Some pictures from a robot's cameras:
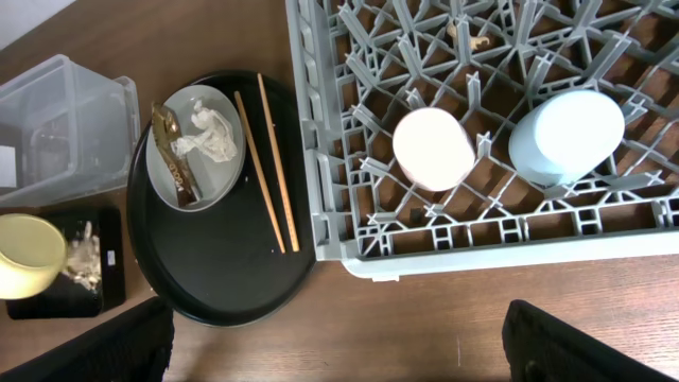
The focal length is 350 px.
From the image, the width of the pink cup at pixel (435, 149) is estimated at 61 millimetres.
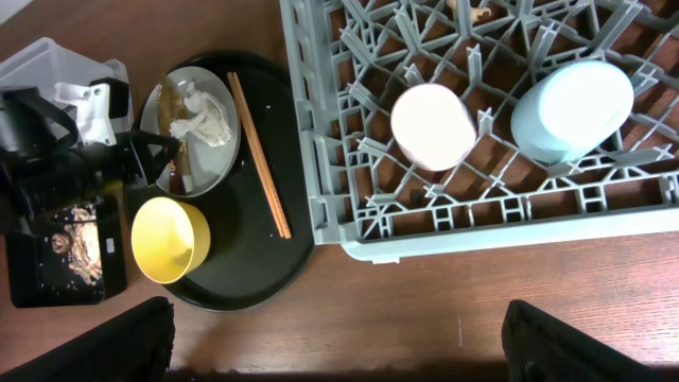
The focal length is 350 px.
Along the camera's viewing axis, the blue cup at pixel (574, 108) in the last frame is 239 millimetres out.
